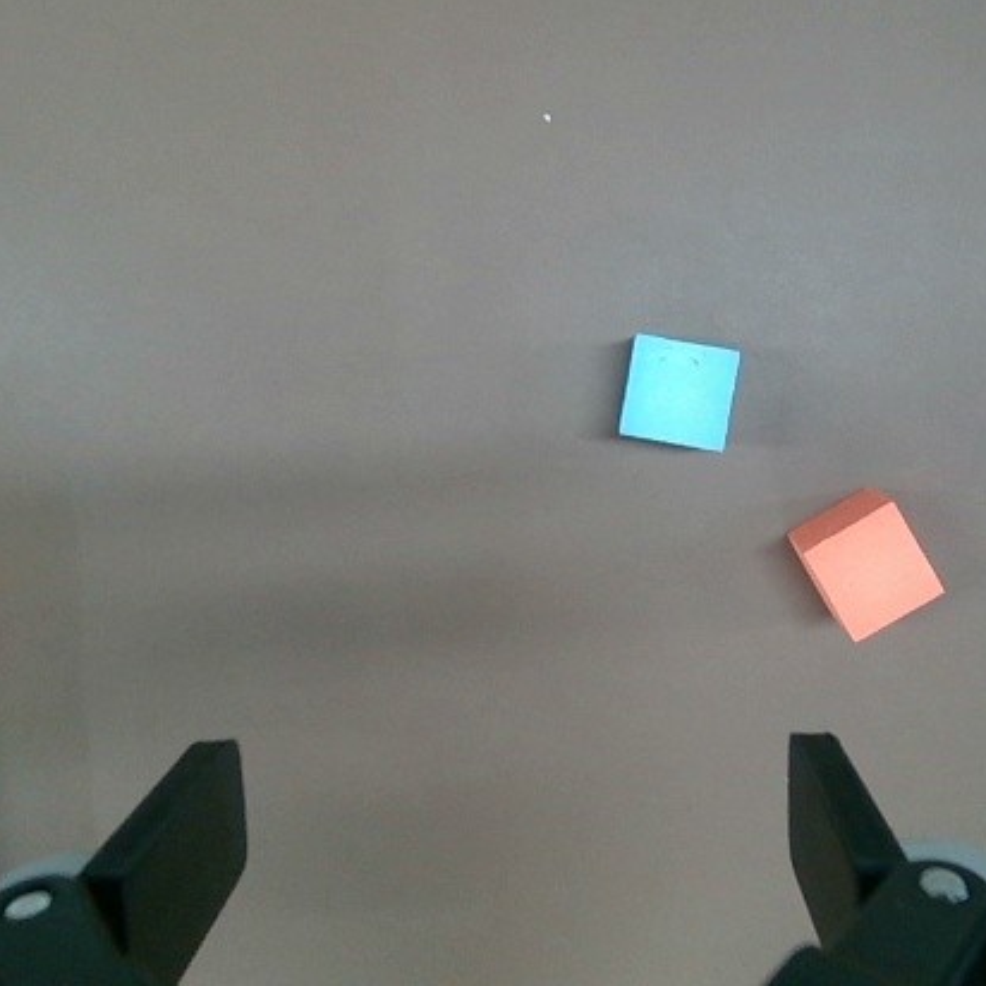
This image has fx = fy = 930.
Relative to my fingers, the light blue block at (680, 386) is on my right.
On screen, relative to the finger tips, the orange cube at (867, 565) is higher.
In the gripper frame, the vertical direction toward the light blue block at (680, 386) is up.
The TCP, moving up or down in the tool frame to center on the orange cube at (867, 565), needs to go 7.0cm down.
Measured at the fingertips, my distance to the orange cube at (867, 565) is 41.3cm.
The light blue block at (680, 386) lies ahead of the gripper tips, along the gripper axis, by 37.6cm.
